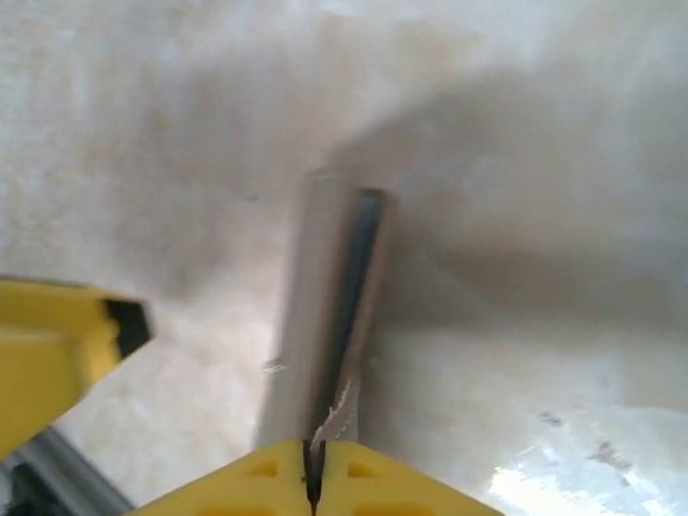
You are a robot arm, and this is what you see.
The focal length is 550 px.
Estimate, in the real 3D scene, the distance from the point at (x=483, y=91) to the point at (x=514, y=14). (in inches) Answer in JSON.
Answer: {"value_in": 0.8}
Say which is more distant from the camera: the point at (x=579, y=108) or the point at (x=32, y=466). Answer in JSON.
Answer: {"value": "point at (x=32, y=466)"}
Which of the point at (x=56, y=328) or the point at (x=514, y=14) is the shorter distance from the camera? Answer in JSON.
Answer: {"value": "point at (x=514, y=14)"}
is the point at (x=665, y=111) behind the point at (x=483, y=91) depth-wise
Answer in JSON.
Answer: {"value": false}
how far the point at (x=562, y=334) from the point at (x=579, y=108)
(in inches) Answer in JSON.
Answer: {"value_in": 2.2}
